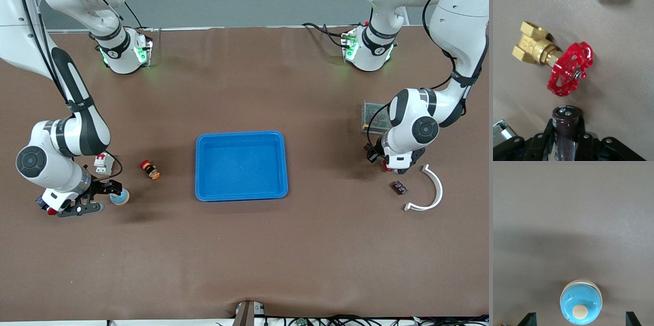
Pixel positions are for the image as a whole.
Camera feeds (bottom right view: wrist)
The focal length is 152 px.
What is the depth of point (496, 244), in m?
0.226
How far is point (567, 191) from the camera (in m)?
0.213
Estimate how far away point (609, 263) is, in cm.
22.8
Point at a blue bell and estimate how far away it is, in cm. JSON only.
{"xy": [581, 302], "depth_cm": 20.3}
